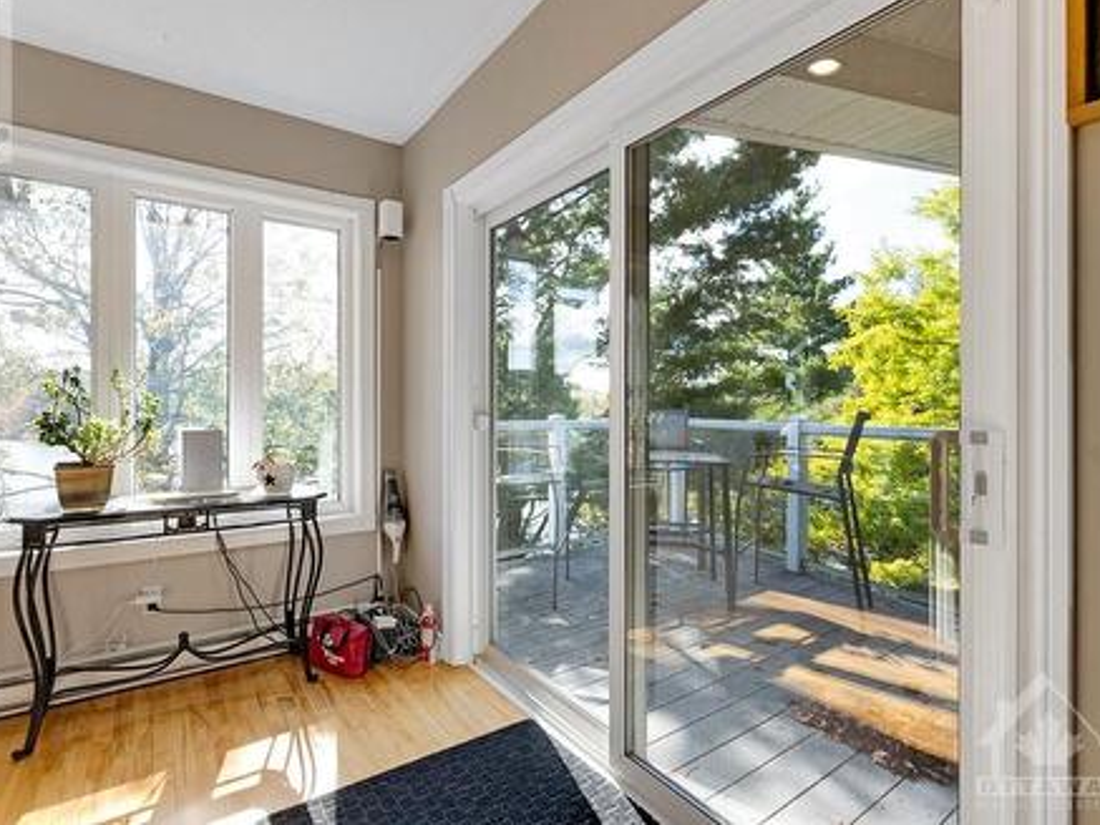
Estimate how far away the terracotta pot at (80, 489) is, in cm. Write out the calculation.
Edge pixels: (54, 483), (113, 483)
Physical size ~ 21.2 cm
Apparent size = 113 - 54 = 59 px
Focal length ~ 570 px
Depth = focal length * physical size / apparent size = 570 * 21.2 / 59 = 204.8 cm
